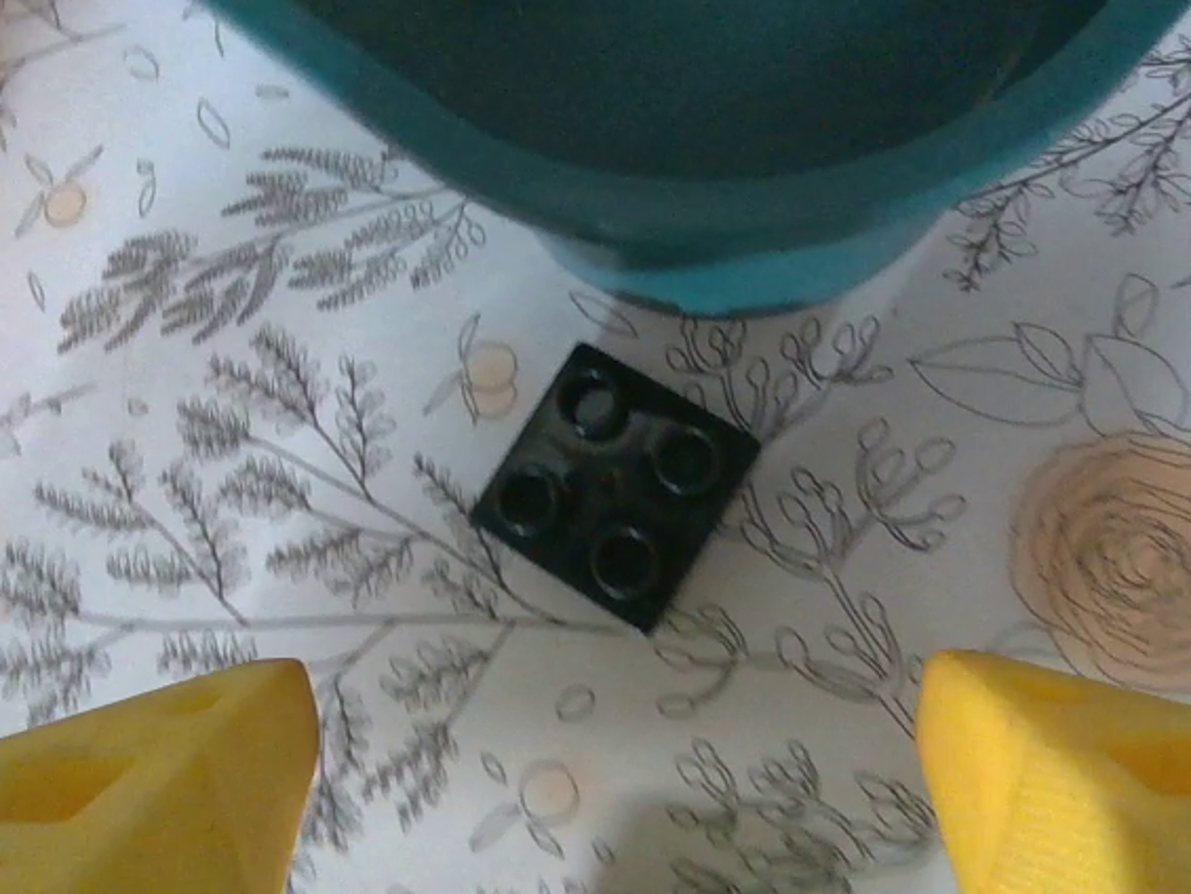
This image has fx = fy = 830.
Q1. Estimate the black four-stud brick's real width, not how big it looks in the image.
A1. approx. 3 cm

